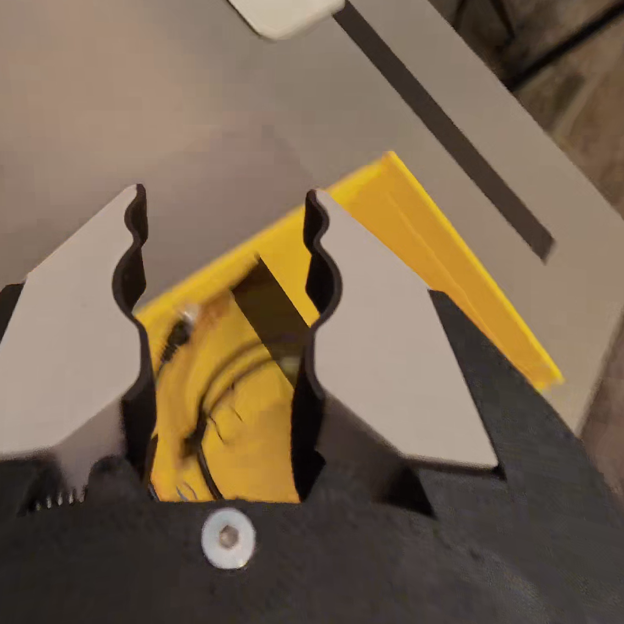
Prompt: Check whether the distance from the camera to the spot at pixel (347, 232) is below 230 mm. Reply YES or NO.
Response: YES

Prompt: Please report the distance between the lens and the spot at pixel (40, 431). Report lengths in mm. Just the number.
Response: 62

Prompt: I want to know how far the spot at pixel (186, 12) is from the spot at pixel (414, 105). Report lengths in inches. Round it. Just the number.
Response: 12

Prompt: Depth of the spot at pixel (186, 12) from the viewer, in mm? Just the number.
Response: 401

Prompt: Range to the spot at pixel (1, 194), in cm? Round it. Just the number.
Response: 29

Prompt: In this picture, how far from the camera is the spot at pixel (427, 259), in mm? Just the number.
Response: 394

